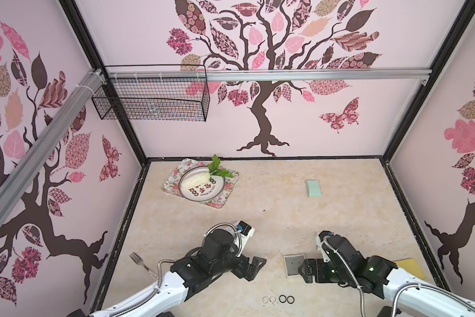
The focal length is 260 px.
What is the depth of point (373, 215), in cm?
103.6
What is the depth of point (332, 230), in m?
0.99
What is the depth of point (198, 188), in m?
1.11
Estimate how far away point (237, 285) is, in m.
0.86
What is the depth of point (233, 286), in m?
0.86
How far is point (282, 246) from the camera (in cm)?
94.6
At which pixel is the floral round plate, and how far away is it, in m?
(198, 184), 1.097 m
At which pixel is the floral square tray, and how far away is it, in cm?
(192, 179), 108.2 cm
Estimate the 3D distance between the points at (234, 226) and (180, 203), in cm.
47.8
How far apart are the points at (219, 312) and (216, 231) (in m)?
0.33
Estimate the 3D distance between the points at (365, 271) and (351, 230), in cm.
41.1
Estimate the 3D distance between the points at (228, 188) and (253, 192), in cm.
11.1
